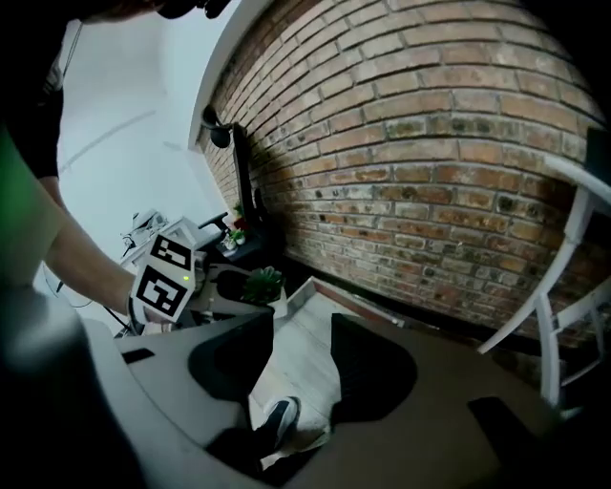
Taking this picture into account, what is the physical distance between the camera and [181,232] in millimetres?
1111

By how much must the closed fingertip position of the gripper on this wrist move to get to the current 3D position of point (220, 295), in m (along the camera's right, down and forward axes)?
(-0.110, 0.021, 0.073)

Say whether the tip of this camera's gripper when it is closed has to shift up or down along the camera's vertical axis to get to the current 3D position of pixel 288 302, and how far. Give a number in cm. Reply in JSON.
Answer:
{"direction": "down", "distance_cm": 14.3}

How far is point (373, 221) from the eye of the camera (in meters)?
0.507

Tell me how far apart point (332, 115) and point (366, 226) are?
1.377 feet

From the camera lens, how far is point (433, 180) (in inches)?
11.69

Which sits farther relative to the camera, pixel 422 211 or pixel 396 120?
pixel 422 211

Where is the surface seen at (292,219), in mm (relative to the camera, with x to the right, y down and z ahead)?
(-69, -141, 863)

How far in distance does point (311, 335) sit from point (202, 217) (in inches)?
71.68

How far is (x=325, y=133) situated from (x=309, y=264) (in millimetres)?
811

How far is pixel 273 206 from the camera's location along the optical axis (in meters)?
0.932

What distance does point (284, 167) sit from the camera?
66.0cm

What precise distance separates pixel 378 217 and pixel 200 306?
547mm

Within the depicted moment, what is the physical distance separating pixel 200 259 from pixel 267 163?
2.348 feet

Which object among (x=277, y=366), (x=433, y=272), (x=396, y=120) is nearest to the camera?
(x=396, y=120)

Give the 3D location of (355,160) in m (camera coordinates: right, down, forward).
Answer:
(0.169, -0.268, 0.424)

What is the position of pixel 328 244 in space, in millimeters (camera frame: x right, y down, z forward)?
(133, 13, 767)

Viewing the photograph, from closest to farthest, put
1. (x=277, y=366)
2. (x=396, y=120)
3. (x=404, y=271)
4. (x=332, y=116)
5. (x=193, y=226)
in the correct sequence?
(x=396, y=120) → (x=277, y=366) → (x=332, y=116) → (x=404, y=271) → (x=193, y=226)

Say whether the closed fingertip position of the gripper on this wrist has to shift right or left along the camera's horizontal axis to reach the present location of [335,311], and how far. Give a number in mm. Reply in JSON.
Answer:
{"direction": "right", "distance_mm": 109}

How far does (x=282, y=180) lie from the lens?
0.722 metres

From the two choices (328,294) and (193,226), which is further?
(193,226)

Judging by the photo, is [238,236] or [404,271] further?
[238,236]

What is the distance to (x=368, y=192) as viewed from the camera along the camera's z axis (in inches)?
18.08

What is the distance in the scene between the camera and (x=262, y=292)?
21.6 centimetres

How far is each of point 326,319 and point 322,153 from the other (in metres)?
0.579

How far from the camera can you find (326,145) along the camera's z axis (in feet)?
1.495

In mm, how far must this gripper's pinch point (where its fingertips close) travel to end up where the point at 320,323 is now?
378
